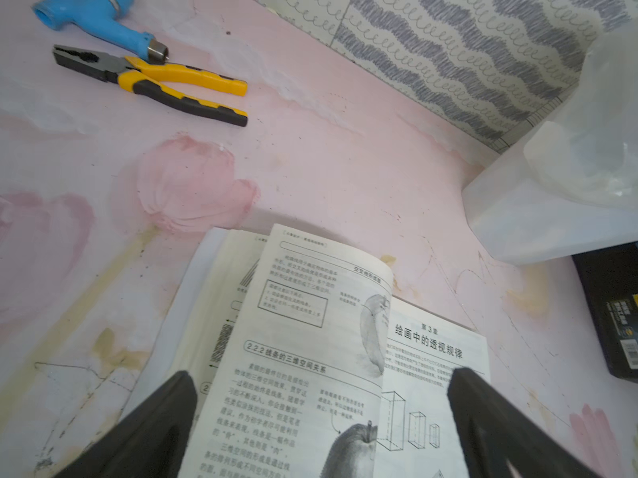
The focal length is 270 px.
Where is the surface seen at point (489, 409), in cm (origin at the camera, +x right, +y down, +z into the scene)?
(4.8, 4.4, 7.4)

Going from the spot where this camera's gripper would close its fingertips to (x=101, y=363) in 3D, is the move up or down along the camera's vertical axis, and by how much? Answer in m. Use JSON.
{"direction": "down", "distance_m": 0.035}

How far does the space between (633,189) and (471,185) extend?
19.2 cm

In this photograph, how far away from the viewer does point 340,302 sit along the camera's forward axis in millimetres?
211

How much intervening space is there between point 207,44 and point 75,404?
1.262 ft

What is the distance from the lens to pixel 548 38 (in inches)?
15.50

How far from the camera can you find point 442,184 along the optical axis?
0.448m

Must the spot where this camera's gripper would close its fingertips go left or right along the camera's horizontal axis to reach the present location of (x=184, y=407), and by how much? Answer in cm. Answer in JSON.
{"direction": "left", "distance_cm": 4.7}

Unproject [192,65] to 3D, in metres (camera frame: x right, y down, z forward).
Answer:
(-0.155, -0.200, 0.330)

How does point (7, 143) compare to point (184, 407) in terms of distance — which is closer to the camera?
point (184, 407)

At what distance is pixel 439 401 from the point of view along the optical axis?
0.278m

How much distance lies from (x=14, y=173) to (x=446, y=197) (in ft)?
1.662

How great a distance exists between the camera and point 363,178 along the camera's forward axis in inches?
14.85

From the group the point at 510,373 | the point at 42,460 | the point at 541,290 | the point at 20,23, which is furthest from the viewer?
the point at 541,290

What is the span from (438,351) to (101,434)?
30.6 cm

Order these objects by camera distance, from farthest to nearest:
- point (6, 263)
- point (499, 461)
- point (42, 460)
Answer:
point (6, 263)
point (42, 460)
point (499, 461)

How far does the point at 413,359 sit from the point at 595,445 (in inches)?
12.71

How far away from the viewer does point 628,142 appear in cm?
26.0

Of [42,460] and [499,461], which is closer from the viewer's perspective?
[499,461]

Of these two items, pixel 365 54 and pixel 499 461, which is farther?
pixel 365 54

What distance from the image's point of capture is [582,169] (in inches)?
11.51

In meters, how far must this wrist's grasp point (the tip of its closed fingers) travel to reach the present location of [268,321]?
0.103

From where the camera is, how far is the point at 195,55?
0.339 meters

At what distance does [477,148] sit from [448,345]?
0.418m

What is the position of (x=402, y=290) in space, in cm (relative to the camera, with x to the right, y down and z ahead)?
(10.3, 5.9, 33.0)

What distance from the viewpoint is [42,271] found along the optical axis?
0.203 m

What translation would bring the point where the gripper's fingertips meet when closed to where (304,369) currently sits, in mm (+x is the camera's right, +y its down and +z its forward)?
(-12, 36, 91)
